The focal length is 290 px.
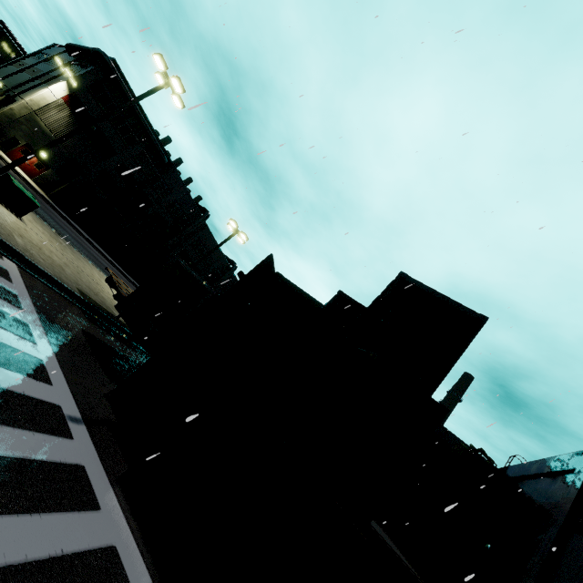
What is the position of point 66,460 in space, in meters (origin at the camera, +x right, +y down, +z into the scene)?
(-3.60, 2.70, 4.65)

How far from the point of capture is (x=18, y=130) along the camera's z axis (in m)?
29.5

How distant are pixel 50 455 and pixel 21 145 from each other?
39520 millimetres

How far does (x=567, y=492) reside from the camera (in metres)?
11.9

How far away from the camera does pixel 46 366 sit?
20.7ft

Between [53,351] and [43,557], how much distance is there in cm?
510

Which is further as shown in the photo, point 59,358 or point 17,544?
point 59,358

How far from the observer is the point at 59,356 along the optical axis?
7.17 meters

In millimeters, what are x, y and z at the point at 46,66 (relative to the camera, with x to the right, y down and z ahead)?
(-30940, -28521, 36875)

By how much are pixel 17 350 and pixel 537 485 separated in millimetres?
21921

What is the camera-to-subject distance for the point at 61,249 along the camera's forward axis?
16.2m

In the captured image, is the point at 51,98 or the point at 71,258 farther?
the point at 51,98

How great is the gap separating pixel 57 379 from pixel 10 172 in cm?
2951

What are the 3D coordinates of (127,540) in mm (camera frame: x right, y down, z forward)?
(-2499, 3786, 4430)

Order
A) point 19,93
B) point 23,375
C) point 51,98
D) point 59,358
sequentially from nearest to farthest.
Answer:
point 23,375, point 59,358, point 19,93, point 51,98

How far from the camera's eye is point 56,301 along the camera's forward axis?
993 cm

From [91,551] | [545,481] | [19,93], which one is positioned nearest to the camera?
[91,551]

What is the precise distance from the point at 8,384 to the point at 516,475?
77.7 feet

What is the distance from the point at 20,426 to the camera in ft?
14.5

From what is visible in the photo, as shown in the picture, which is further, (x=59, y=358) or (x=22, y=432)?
(x=59, y=358)

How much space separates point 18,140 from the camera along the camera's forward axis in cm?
2969

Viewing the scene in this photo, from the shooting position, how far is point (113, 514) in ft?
15.1

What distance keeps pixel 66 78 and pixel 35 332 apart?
37.1 m
